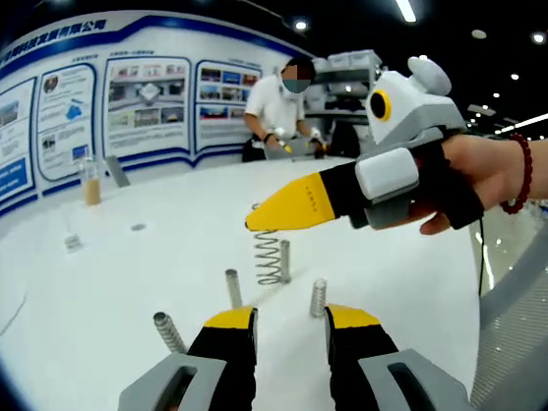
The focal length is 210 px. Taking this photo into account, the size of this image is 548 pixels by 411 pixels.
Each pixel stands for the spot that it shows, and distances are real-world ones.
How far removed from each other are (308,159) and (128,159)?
1.697 m

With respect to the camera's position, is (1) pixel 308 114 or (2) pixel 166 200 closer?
(2) pixel 166 200

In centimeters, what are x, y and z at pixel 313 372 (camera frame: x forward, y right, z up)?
(13.4, 3.1, -14.2)

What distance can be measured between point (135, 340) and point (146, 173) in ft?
6.911

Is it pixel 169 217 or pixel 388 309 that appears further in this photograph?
pixel 169 217

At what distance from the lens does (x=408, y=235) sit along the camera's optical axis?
0.359 metres

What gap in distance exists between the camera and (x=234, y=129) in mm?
2464

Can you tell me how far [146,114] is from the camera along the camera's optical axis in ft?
5.412

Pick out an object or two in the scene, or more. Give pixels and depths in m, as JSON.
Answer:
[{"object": "spring", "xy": [170, 331], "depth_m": 0.130}, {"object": "metal pin", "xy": [283, 260], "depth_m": 0.244}]

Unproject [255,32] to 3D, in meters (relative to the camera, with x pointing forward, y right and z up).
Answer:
(2.136, -0.299, 2.370)

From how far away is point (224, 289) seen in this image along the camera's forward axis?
24.2 centimetres

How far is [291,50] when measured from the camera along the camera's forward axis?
267.2cm

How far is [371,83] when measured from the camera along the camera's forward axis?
5.746 ft

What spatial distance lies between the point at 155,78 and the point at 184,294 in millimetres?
2228

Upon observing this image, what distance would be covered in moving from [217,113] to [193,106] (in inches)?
13.08

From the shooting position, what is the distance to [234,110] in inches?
93.63

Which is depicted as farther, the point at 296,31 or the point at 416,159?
the point at 296,31

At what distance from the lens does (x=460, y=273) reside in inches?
8.64
